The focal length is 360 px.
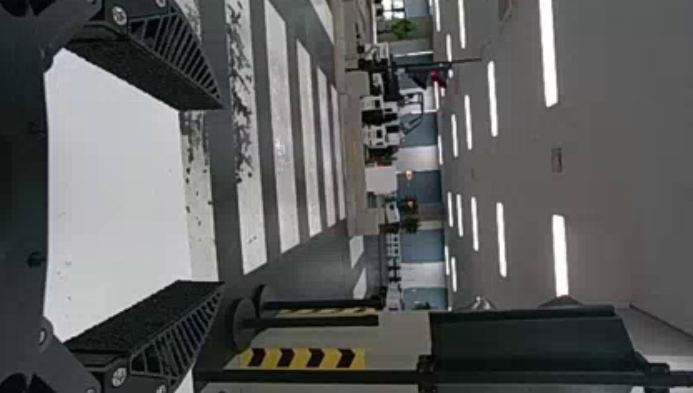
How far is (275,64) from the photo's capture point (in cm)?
329.0

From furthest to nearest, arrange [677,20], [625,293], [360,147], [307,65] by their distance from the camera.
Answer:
[360,147]
[307,65]
[625,293]
[677,20]

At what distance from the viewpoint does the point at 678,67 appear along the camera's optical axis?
202.9 centimetres

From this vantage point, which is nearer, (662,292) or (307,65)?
(662,292)

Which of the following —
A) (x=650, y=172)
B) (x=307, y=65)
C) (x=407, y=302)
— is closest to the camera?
(x=650, y=172)

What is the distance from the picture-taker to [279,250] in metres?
3.123

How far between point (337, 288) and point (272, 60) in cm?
343.4

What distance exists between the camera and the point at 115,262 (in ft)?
1.459

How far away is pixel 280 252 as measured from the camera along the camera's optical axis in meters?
3.152

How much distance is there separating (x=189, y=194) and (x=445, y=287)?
42.359 feet

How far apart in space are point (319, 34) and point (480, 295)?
642.6cm

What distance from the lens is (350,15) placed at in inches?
292.02

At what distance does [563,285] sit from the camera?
3724 millimetres

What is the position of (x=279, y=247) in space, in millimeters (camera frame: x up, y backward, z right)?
(-437, -3126, -578)

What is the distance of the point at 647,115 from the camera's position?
7.585 feet

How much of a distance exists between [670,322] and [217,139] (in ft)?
9.944

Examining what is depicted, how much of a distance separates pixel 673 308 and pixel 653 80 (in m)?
1.425

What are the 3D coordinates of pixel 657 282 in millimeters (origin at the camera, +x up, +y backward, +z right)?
(-560, -2320, 2027)

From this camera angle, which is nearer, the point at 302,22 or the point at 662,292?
the point at 662,292

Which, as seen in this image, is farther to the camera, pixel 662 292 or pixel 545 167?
pixel 545 167

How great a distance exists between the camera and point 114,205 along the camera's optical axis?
1.464 feet

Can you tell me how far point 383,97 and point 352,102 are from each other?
8.483ft

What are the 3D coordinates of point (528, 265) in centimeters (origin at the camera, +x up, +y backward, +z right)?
(-92.9, -481.4, 245.0)
